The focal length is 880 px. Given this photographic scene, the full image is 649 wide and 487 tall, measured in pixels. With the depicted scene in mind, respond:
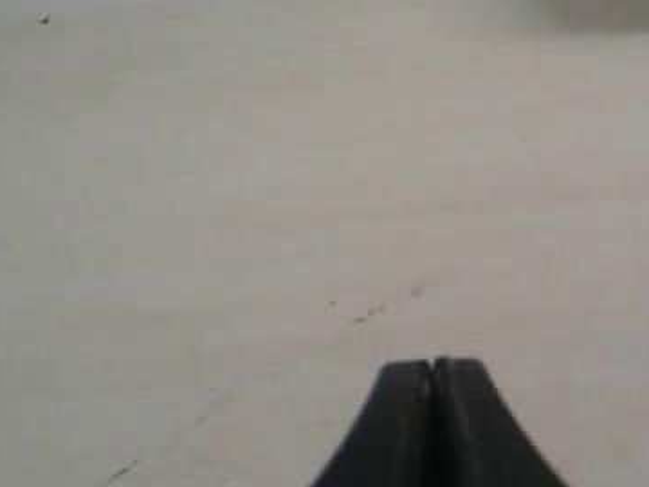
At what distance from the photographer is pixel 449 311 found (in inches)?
14.79

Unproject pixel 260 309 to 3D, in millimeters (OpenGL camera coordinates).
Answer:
(-27, -28, -393)

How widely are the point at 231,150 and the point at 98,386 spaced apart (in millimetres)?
169

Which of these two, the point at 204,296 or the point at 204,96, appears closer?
the point at 204,296

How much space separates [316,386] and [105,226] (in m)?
0.16

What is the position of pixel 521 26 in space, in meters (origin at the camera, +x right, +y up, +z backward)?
(0.130, 0.144, -0.572)

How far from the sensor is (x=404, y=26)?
1.943 ft

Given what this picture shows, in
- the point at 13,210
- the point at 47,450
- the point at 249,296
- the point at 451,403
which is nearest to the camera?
the point at 451,403

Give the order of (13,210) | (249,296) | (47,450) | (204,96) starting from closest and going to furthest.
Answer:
(47,450), (249,296), (13,210), (204,96)

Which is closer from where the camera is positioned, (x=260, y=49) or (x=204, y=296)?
(x=204, y=296)

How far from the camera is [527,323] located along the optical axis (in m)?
0.36

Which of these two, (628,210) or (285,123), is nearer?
(628,210)

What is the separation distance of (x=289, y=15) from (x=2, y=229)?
0.851 ft

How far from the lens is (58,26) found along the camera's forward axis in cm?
65.7

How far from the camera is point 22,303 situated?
41.8cm

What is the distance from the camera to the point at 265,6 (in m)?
0.64

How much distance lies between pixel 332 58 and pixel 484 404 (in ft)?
1.60

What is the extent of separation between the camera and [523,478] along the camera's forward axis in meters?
0.09

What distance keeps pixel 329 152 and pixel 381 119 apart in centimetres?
4.0

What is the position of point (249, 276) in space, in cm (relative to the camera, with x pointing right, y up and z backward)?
(-3.4, -1.5, -41.1)

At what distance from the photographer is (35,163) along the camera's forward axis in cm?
51.1

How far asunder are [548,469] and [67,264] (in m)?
0.38

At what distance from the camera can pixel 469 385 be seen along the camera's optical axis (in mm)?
107
